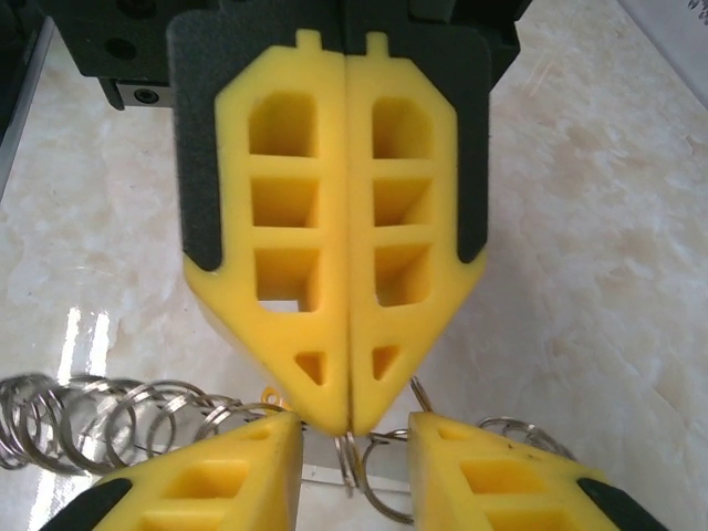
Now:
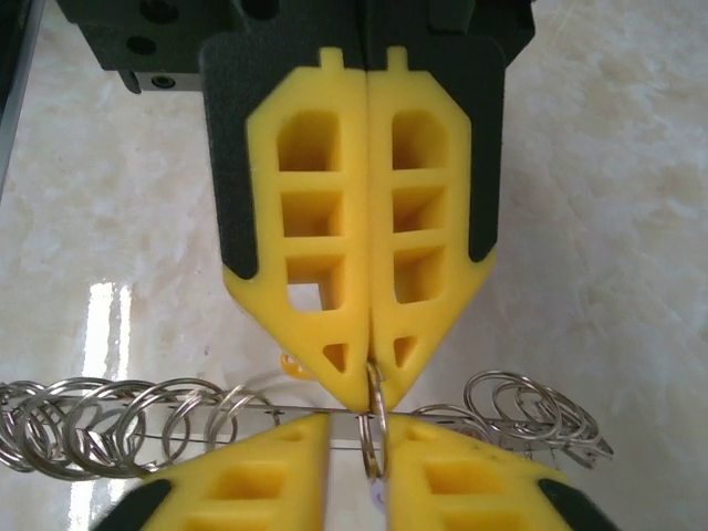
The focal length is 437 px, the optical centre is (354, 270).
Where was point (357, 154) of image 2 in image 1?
moved
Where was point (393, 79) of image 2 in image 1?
moved
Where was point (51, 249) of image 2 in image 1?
[39, 281]
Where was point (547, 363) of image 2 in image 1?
[513, 411]
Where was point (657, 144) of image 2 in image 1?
[618, 207]
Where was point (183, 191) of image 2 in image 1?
[173, 230]
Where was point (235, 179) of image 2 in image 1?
moved
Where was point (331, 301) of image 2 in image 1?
moved
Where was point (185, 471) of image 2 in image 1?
on the gripper
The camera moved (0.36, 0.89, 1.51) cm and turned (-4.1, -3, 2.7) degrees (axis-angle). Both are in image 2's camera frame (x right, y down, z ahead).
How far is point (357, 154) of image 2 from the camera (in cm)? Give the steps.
Same point in image 1: it moved, so can't triangulate
Depth ~ 7.3 cm
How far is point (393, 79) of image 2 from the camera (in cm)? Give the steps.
Same point in image 1: it moved, so can't triangulate
Depth ~ 7.2 cm
